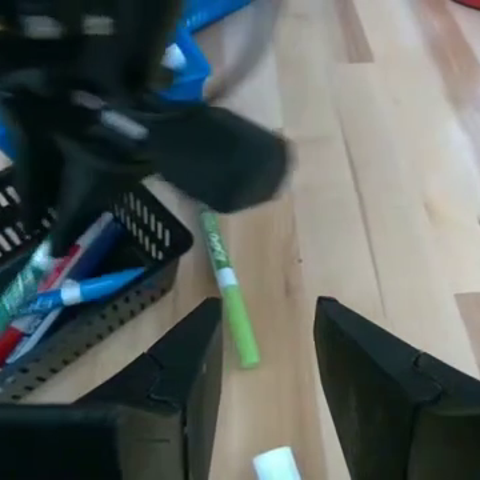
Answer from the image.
Suppose the image is rotated so its left edge becomes the top edge. Would the green marker near (224, 274) be above or below the blue marker near (88, 291)?
below
If the photo were rotated 180 degrees, which side of the green marker near (224, 274) would the blue marker near (88, 291) be on, right or left?
right
